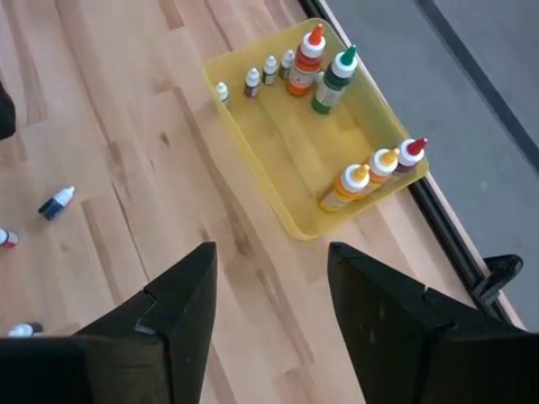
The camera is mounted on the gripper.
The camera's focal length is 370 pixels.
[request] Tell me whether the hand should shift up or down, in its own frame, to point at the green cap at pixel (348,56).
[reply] Up
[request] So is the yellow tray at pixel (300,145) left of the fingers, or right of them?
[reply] Right
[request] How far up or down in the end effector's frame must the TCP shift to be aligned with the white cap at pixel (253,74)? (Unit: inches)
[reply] 1.6 in up
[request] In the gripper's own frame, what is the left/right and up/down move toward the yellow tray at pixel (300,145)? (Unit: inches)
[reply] 2.6 in right, then 2.1 in down
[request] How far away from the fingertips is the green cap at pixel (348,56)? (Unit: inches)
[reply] 15.0 in
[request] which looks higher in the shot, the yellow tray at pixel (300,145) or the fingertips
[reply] The yellow tray at pixel (300,145)
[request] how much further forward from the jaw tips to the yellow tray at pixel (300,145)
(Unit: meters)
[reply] 0.402 m
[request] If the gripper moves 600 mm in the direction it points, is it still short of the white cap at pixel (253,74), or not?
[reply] No
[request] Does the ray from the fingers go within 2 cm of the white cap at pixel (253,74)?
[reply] No
